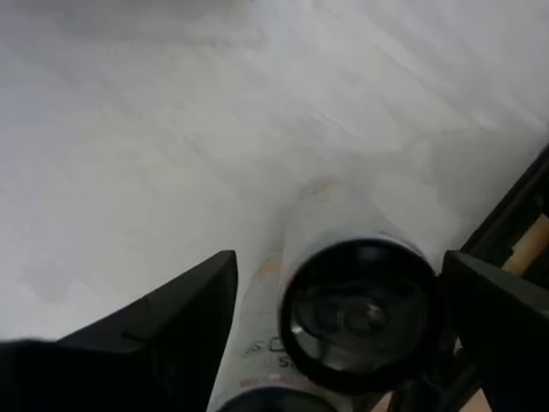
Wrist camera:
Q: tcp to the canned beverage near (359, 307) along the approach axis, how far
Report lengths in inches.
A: 0.2
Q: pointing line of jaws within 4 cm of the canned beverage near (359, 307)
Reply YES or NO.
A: YES.
